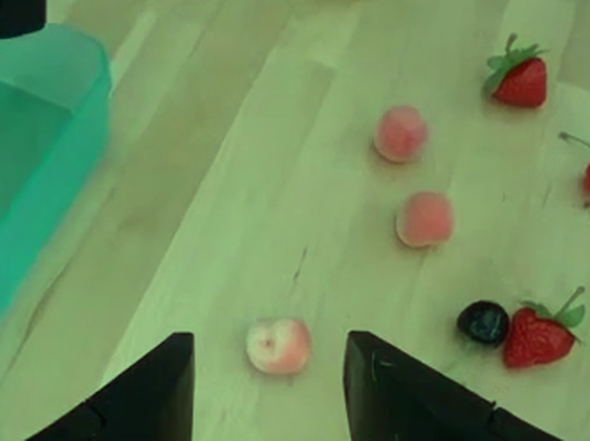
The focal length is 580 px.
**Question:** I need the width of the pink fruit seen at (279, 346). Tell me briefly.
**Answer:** Width-wise, the pink fruit seen at (279, 346) comes in at 3.3 centimeters.

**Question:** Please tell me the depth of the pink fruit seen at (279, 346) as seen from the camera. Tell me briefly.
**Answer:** The pink fruit seen at (279, 346) appears at a camera distance of 29.3 centimeters.

